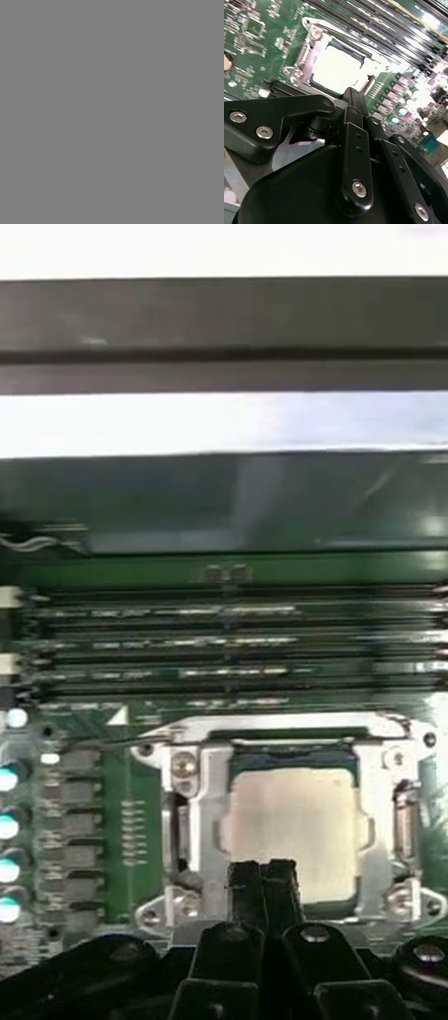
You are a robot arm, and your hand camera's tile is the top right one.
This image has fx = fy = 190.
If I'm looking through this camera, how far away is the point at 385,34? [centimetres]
roughly 18.1cm
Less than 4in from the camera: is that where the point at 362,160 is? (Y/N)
Y
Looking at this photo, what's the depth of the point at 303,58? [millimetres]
roughly 194mm
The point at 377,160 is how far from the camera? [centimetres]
roughly 9.6cm
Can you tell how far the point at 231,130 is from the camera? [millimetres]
roughly 68mm
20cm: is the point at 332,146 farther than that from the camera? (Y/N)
N
